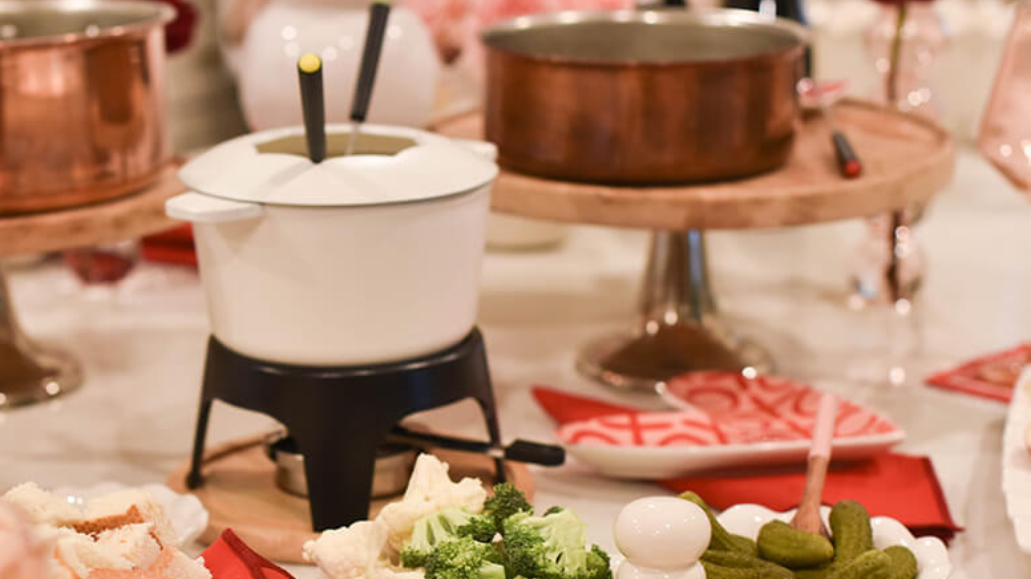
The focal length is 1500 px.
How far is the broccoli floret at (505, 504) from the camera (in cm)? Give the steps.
Edges: (488, 517), (522, 493)
Physical size ≈ 2.7 cm
Size in the image = √((522 - 488)² + (517 - 493)²) = 42 px
Distance from the camera = focal length · physical size / size in the image = 1500 · 2.7 / 42 = 96.4 cm
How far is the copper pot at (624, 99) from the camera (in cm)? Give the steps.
Edges: (483, 105), (797, 93)
Physical size ≈ 28.2 cm
Size in the image = √((797 - 483)² + (105 - 93)²) = 314 px
Distance from the camera = focal length · physical size / size in the image = 1500 · 28.2 / 314 = 134.7 cm
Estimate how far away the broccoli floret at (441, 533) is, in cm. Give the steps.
Edges: (400, 558), (491, 523)
Physical size ≈ 6.1 cm
Size in the image = √((491 - 400)² + (558 - 523)²) = 97 px
Distance from the camera = focal length · physical size / size in the image = 1500 · 6.1 / 97 = 94.3 cm
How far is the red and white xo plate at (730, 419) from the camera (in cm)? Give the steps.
Edges: (567, 452), (885, 417)
Physical size ≈ 27.3 cm
Size in the image = √((885 - 567)² + (452 - 417)²) = 320 px
Distance from the camera = focal length · physical size / size in the image = 1500 · 27.3 / 320 = 128.0 cm
